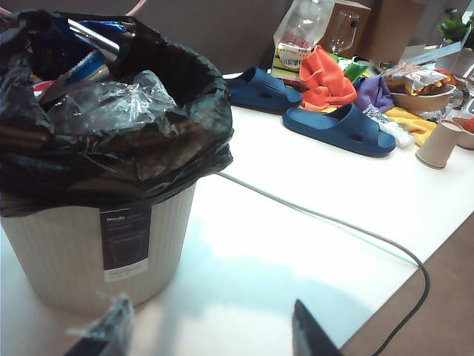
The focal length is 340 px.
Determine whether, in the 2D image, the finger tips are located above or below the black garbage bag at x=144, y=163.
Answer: below
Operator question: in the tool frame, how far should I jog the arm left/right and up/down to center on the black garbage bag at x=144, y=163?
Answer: left 5.9 cm, down 2.2 cm
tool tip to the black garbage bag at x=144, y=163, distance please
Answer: 15.2 cm
